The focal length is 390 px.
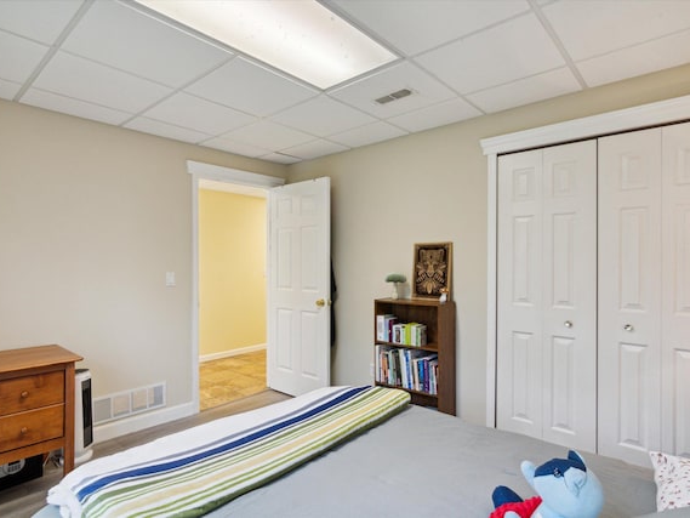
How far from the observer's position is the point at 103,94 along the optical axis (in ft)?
8.16

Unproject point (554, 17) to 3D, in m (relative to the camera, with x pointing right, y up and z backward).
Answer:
(0.93, 1.07, -1.73)

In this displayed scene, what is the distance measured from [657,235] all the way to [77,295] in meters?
3.86

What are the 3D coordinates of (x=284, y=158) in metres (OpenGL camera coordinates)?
(-0.63, 1.05, -4.09)

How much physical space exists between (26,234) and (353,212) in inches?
99.8

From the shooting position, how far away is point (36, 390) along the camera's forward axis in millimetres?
2276

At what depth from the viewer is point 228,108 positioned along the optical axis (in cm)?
273

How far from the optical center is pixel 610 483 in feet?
4.18

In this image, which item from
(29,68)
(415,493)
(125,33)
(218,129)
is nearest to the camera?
(415,493)

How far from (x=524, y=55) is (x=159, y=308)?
3.23 meters

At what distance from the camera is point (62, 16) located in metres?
1.72

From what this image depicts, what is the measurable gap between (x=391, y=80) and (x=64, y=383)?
2.65 meters

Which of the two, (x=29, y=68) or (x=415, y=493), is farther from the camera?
(x=29, y=68)

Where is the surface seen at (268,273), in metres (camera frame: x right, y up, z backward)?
(-0.84, -0.16, -4.35)

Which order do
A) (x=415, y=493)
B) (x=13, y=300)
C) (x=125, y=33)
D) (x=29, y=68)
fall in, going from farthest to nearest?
(x=13, y=300) > (x=29, y=68) > (x=125, y=33) > (x=415, y=493)

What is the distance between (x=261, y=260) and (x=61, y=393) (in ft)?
13.6

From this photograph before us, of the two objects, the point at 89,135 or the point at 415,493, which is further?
the point at 89,135

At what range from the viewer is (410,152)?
3348 millimetres

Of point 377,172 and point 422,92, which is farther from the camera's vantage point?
point 377,172

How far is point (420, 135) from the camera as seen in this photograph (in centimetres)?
328

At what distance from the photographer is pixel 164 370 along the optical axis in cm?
341

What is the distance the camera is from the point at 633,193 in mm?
2311

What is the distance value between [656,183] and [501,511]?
7.07 ft
